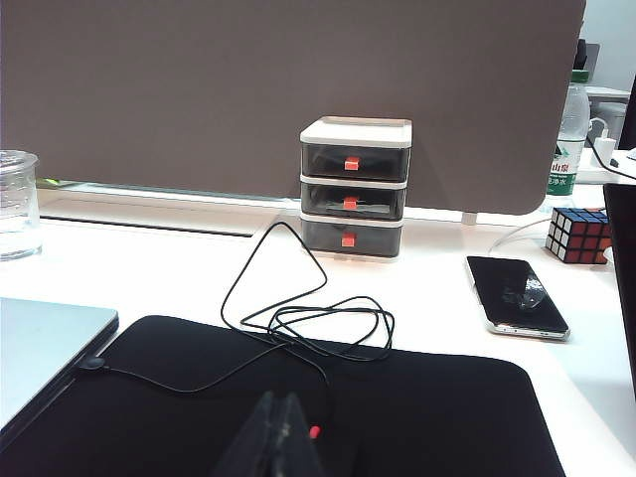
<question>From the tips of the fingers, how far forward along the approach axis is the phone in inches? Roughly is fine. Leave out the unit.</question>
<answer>13</answer>
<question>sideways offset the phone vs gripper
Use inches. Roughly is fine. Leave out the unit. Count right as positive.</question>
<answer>+8</answer>
